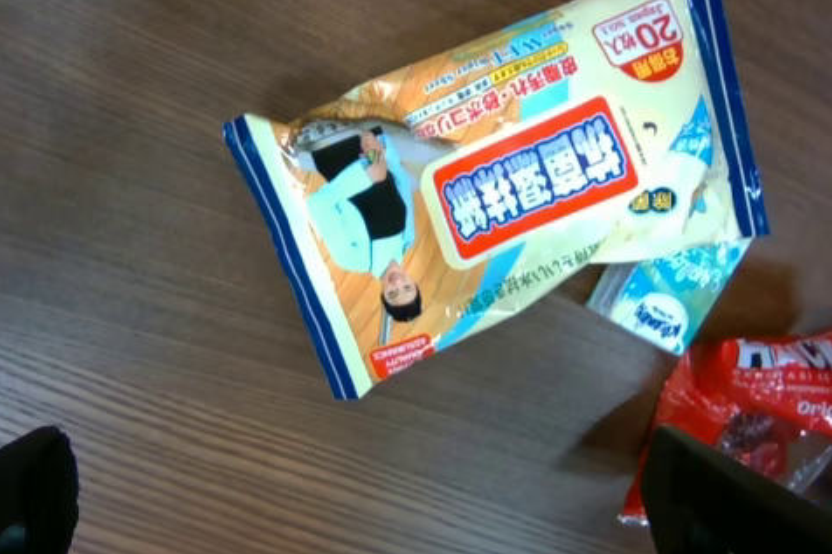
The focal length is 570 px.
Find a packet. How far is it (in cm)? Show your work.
Pixel: (539, 156)
Edge pixels: (282, 263), (736, 88)
Apparent size = √((736 - 282)² + (263 - 88)²) = 487 px
Physical size ≈ 21.6 cm
Depth = focal length × physical size / apparent size = 570 × 21.6 / 487 = 25.3 cm
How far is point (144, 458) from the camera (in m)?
0.287
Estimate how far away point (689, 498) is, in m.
0.082
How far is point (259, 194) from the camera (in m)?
0.235
